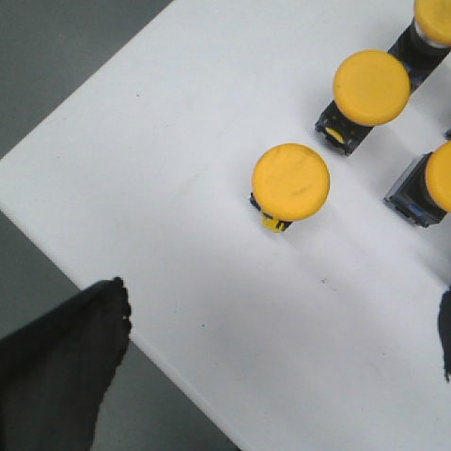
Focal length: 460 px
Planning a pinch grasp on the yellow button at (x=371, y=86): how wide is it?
4 centimeters.
